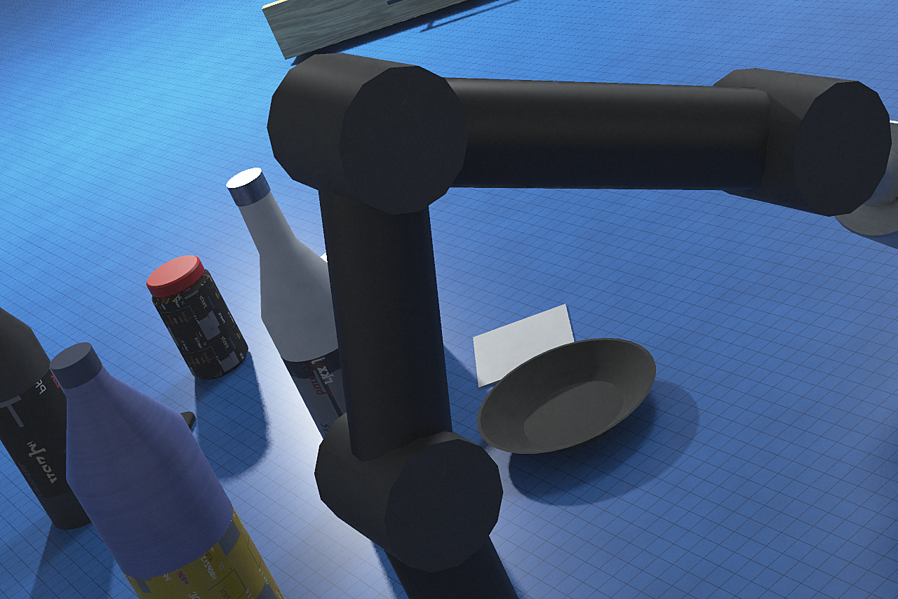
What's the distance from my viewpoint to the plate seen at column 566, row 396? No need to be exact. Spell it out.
one hundred thirty-four centimetres
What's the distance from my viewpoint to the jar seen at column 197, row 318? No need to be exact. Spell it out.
one hundred fifty-nine centimetres
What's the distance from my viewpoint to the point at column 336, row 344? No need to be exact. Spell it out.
one hundred twenty-five centimetres
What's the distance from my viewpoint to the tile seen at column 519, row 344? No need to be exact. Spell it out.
one hundred forty-five centimetres
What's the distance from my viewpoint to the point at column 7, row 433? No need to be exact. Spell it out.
one hundred forty-three centimetres
